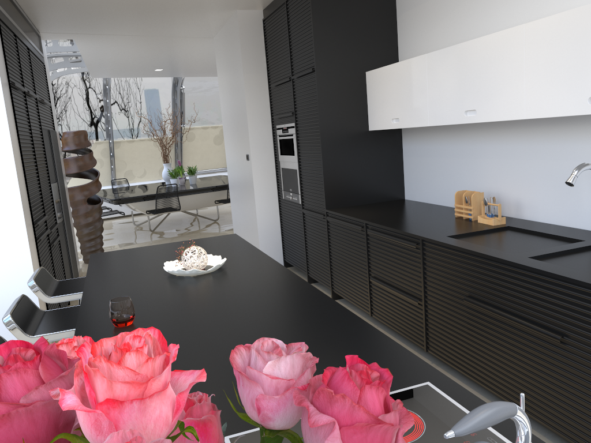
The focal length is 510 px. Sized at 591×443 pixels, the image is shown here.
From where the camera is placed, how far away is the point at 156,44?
6.96m

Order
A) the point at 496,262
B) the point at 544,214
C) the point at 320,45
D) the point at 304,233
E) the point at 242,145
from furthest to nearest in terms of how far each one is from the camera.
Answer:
the point at 242,145 > the point at 304,233 > the point at 320,45 > the point at 544,214 > the point at 496,262

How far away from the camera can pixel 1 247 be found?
3.69 m

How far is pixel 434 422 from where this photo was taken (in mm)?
1185

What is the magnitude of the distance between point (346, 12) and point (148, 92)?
8134 millimetres

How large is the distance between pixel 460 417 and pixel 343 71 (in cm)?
373

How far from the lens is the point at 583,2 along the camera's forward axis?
9.27ft

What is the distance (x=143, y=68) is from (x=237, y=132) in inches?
151

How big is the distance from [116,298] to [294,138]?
3.34 meters

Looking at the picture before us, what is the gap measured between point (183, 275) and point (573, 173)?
2048mm

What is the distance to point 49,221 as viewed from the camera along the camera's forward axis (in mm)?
4789

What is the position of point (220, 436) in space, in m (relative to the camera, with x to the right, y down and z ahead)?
(-0.06, 0.16, 0.38)

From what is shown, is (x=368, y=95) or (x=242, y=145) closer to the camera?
(x=368, y=95)

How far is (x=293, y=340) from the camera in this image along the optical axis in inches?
68.2

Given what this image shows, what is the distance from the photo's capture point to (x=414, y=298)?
3.35 m

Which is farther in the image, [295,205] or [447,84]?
[295,205]

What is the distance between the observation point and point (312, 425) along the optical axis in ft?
0.88

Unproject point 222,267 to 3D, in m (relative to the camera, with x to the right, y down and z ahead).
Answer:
(-0.40, 0.25, 2.79)

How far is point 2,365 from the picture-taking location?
270 mm

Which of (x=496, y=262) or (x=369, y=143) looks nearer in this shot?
(x=496, y=262)

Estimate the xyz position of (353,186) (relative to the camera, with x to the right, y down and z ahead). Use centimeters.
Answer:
(53, -32, 465)

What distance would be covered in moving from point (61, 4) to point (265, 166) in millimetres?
2539

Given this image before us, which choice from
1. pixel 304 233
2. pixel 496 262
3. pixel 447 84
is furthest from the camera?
pixel 304 233
